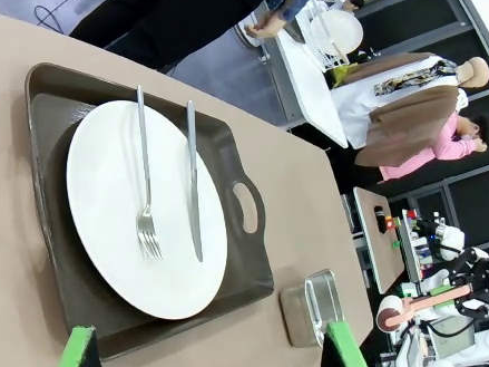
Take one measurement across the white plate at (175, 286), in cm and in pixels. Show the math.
True size ≈ 25.0 cm
Edge pixels: (95, 108), (198, 312)
Apparent size = √((198 - 95)² + (312 - 108)²) = 229 px
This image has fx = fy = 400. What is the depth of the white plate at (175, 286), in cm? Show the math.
Distance from the camera = focal length · true size / apparent size = 400 · 25.0 / 229 = 43.7 cm
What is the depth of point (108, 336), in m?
0.367
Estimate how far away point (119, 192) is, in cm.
41.6
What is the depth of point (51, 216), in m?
0.357
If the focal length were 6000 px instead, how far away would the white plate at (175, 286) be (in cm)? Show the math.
Distance from the camera = focal length · true size / apparent size = 6000 · 25.0 / 229 = 655.0 cm
